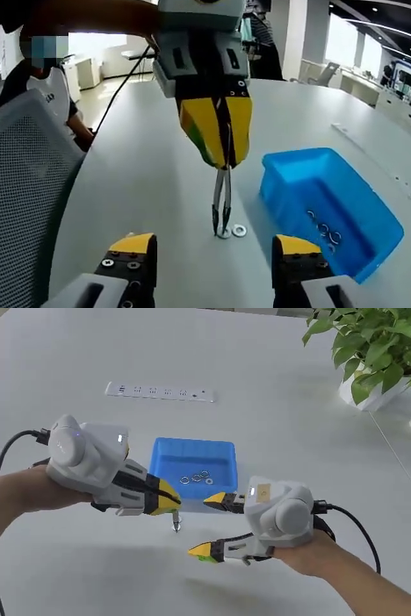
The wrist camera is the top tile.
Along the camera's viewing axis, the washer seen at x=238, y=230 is 18.1 centimeters out.
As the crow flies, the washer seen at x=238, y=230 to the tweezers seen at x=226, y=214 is 4.5 centimeters.
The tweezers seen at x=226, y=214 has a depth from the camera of 15.1 centimeters.
